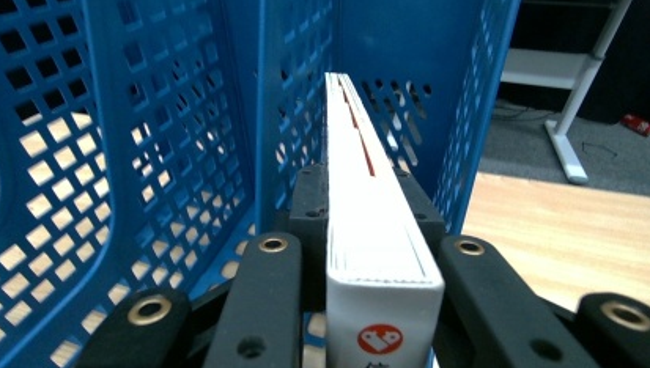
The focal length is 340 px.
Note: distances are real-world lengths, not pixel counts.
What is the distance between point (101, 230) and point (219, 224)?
10.1 cm

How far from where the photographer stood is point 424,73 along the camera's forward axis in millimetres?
222

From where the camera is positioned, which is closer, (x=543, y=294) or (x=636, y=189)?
(x=543, y=294)

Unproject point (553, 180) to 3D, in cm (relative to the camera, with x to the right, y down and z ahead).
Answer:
(88.8, -1.6, 132.4)

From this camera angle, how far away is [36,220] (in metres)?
0.220

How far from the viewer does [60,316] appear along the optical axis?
0.519 feet

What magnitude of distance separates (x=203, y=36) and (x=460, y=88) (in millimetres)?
167

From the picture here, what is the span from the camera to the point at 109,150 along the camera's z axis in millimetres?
165

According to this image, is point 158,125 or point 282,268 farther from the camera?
point 158,125

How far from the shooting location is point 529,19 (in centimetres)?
139.2

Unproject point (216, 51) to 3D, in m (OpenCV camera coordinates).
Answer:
(-0.075, -0.092, 0.235)

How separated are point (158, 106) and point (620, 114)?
2.067m

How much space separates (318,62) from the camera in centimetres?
19.2

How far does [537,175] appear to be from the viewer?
1.349m

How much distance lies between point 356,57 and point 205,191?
150 mm

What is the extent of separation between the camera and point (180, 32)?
0.199 m

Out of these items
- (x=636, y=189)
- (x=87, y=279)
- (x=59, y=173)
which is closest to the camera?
(x=87, y=279)

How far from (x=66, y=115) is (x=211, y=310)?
8.96 inches

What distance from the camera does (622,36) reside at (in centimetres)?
140.2

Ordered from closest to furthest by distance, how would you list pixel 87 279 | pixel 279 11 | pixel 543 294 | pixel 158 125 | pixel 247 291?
pixel 247 291
pixel 279 11
pixel 87 279
pixel 158 125
pixel 543 294

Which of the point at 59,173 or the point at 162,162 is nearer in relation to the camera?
the point at 162,162

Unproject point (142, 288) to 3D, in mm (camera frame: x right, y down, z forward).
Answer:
(-111, 64, 206)

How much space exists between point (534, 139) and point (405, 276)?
5.857ft
